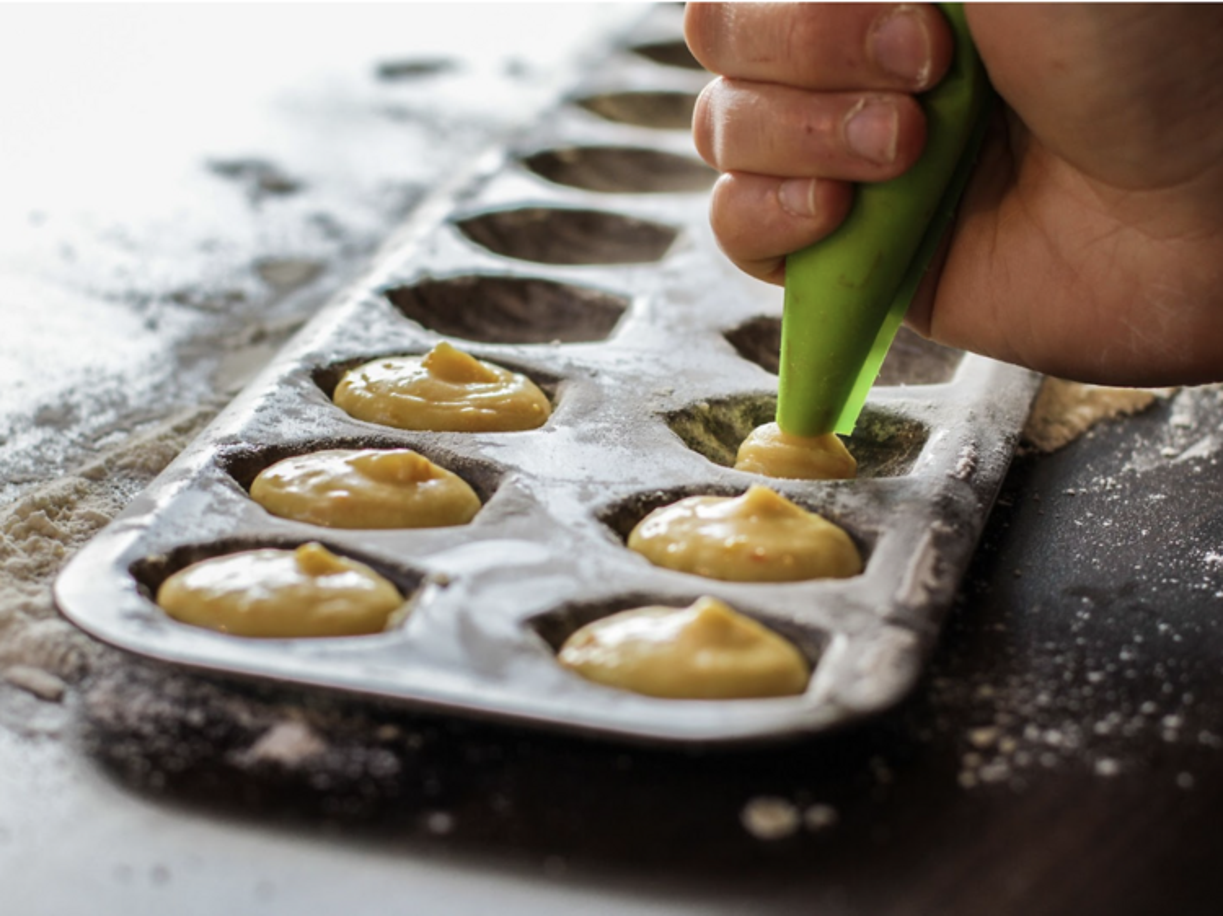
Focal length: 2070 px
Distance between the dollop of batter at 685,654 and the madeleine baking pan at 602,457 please 3.4 inches.
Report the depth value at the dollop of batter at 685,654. 15.6 inches.
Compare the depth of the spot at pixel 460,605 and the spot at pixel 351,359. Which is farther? The spot at pixel 351,359.
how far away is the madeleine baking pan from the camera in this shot 18.6 inches.
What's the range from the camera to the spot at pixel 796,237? 18.0 inches.
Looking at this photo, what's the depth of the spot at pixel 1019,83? 16.8 inches.
